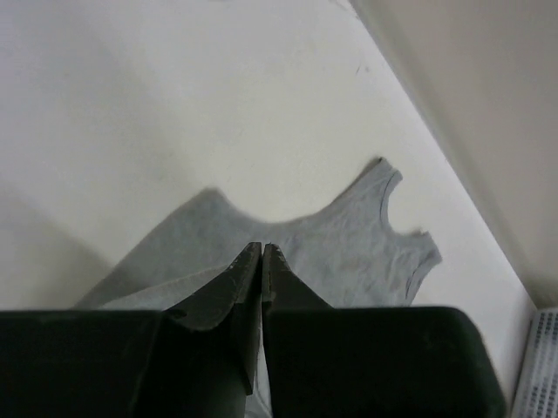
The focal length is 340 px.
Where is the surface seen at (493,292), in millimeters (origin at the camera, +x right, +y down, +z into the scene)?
(407, 145, 621)

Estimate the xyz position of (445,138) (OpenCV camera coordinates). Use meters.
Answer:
(0.284, -0.124, 0.556)

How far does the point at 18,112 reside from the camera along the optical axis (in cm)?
24.4

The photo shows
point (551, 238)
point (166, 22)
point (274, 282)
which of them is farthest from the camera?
point (551, 238)

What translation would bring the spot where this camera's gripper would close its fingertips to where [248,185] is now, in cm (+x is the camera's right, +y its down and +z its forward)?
(-2.0, -4.6, 19.7)

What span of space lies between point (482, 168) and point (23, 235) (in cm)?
63.2

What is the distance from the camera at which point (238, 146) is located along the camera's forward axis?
1.125ft

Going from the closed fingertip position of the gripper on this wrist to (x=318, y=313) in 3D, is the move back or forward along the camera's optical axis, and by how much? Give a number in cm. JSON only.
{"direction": "back", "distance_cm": 11.6}

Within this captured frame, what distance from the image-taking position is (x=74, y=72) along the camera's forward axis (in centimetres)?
26.6

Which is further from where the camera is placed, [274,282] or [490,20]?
[490,20]

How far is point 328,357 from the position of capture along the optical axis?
3.0cm

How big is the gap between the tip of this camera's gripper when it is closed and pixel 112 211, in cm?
17.7

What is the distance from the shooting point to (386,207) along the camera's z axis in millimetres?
466

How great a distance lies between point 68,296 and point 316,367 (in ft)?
0.905

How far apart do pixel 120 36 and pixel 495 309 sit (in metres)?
0.718

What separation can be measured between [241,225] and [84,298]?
0.149 metres

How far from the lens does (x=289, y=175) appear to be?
376 millimetres

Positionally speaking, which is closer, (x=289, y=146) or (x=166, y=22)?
(x=166, y=22)

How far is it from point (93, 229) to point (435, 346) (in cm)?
28.1

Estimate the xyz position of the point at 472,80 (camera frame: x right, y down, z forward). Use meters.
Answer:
(0.279, -0.186, 0.470)

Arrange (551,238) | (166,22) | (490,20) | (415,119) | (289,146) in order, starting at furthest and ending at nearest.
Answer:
(551,238) → (415,119) → (490,20) → (289,146) → (166,22)

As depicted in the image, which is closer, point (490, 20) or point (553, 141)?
point (490, 20)

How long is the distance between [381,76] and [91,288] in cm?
44.9

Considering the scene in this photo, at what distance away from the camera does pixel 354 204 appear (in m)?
0.430

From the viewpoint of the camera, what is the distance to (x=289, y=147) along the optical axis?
37.9 cm

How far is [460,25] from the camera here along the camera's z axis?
42.7 centimetres

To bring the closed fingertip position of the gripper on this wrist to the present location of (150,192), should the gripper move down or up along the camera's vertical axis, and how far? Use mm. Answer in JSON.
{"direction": "up", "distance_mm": 35}
